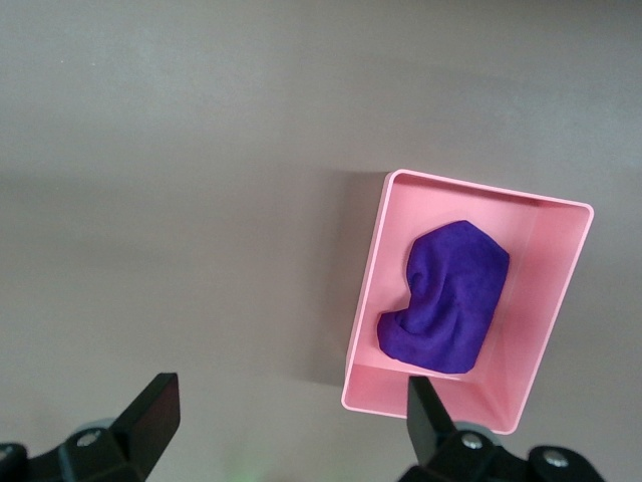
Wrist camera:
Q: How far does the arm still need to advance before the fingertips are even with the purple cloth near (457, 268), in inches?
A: 15 inches
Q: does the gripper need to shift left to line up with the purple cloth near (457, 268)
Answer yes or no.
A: no
